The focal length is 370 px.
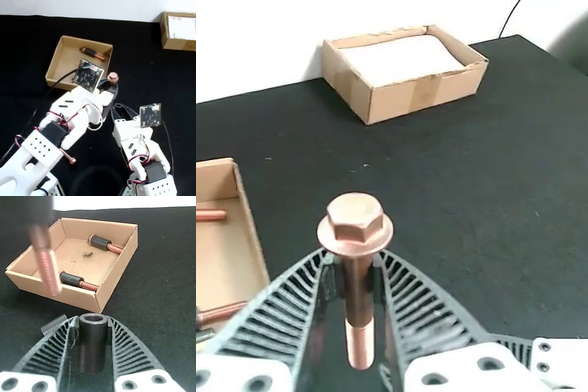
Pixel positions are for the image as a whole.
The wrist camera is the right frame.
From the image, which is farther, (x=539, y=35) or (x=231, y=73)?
(x=539, y=35)

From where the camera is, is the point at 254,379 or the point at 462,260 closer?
the point at 254,379

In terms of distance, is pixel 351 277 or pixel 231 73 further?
pixel 231 73

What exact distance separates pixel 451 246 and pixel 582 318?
12.2cm

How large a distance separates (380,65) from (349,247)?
1.294 ft

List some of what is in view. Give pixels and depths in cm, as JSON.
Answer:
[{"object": "cardboard box", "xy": [252, 229], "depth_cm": 27.9}, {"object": "bolt", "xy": [354, 246], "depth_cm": 11.1}]

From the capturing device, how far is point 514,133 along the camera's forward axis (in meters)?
0.48

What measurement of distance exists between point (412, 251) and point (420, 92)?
217 mm

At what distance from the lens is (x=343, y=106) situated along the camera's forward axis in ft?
1.51

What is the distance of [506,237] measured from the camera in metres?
0.36

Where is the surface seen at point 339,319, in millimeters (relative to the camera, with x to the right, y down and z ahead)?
(-39, 93, 276)

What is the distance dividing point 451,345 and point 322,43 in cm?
45.4

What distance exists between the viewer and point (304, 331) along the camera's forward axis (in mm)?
89

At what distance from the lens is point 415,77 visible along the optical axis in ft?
1.42

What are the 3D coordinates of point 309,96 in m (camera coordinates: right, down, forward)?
(-0.104, -0.124, 0.464)

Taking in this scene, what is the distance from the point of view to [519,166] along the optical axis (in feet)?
1.43

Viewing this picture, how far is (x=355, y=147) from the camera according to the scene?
0.41 metres

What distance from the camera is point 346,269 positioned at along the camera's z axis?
0.379ft
